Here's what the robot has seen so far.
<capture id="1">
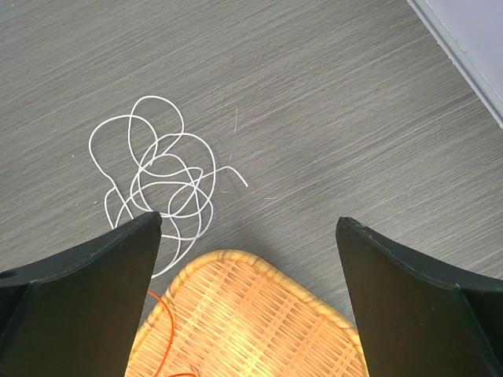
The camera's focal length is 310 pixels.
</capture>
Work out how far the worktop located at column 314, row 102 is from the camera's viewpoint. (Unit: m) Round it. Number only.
0.33

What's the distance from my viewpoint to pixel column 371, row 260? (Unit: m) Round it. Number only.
0.11

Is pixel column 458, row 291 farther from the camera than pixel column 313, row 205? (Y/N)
N

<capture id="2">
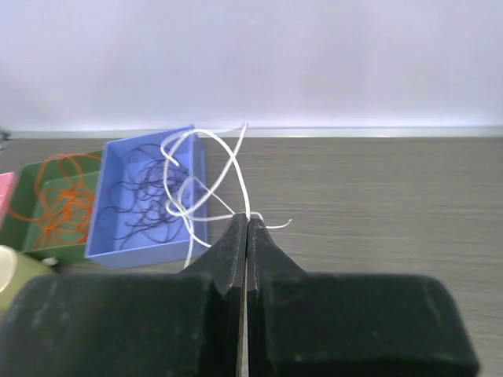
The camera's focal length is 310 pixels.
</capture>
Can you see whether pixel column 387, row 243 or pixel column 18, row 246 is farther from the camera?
pixel column 18, row 246

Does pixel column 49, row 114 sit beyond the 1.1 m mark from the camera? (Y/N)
N

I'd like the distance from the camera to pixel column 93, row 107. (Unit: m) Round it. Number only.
0.65

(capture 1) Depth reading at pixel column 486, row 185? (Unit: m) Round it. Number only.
0.29

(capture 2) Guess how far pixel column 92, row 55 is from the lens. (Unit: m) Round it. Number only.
0.54

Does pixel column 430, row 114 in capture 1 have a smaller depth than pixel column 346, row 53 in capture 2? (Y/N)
Y

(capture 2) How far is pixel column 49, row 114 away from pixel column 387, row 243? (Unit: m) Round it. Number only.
0.74

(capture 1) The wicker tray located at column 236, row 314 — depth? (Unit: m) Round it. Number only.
0.28

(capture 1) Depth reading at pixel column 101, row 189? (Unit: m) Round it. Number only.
0.34

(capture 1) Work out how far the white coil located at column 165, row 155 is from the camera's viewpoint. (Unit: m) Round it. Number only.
0.30

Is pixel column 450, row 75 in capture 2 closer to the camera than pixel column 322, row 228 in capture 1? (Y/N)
N

